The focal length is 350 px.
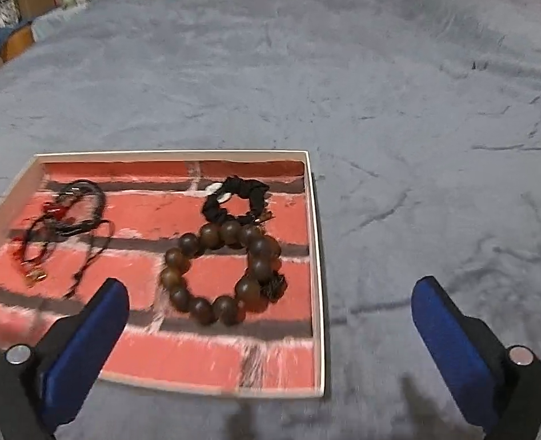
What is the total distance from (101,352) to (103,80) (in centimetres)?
64.3

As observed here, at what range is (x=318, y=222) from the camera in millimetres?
336

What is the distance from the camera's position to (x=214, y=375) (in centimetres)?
23.2

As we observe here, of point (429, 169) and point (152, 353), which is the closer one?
point (152, 353)

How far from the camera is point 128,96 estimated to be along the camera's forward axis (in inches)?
20.85

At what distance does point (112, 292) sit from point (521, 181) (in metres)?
0.410

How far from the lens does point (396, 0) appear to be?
0.977 meters

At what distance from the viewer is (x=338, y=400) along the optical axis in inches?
8.52

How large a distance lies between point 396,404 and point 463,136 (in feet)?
1.174

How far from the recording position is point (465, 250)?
292 millimetres

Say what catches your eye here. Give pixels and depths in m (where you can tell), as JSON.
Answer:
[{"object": "grey plush bedspread", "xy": [467, 118], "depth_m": 0.442}, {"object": "brown wooden bead bracelet", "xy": [221, 272]}, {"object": "black scrunchie-like band", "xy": [239, 198]}]

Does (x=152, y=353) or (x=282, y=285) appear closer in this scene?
(x=152, y=353)

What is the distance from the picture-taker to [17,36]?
1357mm

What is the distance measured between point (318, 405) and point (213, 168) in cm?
25.7

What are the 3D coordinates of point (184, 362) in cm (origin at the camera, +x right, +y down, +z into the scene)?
(-6.1, 10.5, 23.9)

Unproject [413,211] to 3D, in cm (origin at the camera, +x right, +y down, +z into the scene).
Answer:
(14.3, -0.6, 33.5)

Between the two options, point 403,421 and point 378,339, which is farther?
point 378,339

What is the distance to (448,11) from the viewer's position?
69.2 centimetres
